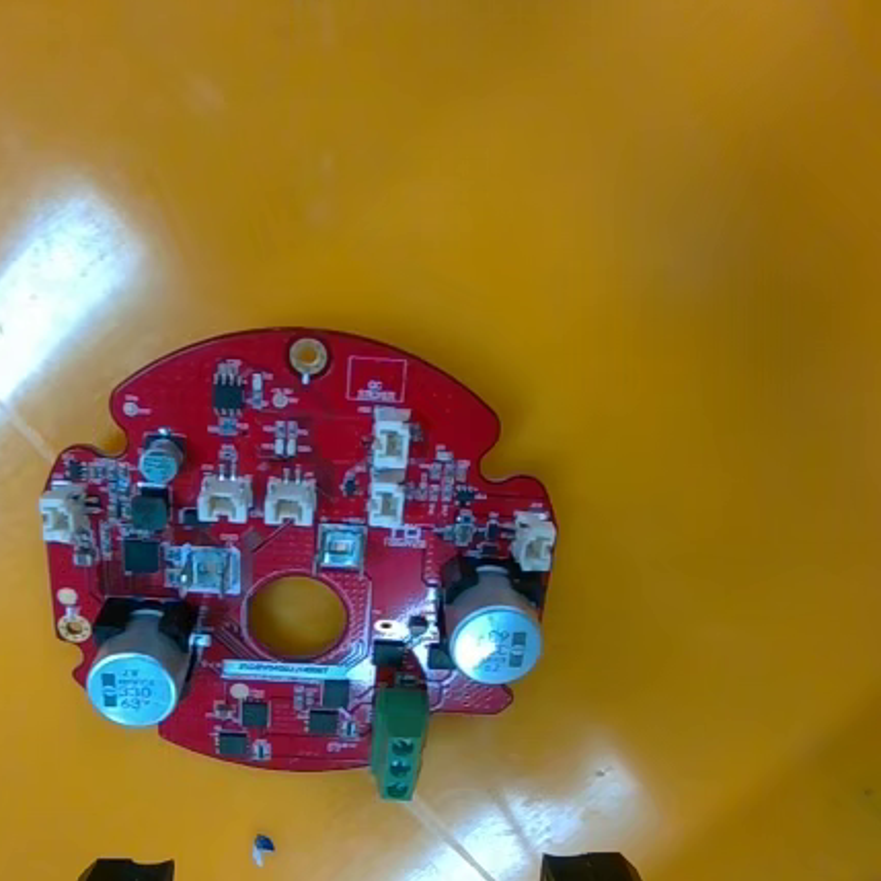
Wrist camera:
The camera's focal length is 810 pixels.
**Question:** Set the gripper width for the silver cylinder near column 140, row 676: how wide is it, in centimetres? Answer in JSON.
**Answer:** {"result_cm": 1.7}

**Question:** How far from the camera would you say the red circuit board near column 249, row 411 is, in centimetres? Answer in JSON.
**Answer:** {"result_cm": 13.5}

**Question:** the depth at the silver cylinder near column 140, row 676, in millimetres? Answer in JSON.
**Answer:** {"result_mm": 136}

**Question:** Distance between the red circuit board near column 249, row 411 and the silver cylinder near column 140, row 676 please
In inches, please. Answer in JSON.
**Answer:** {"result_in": 1.9}

